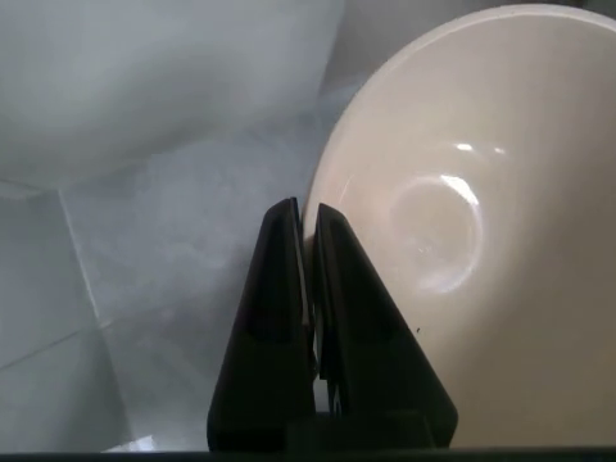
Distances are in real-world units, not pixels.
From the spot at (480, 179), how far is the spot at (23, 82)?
Just about 12.1 inches.
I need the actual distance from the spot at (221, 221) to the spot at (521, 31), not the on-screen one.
~23.8 inches
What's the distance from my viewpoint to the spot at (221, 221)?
Around 27.2 inches.
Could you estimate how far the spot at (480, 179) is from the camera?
The depth is 6.8 inches.
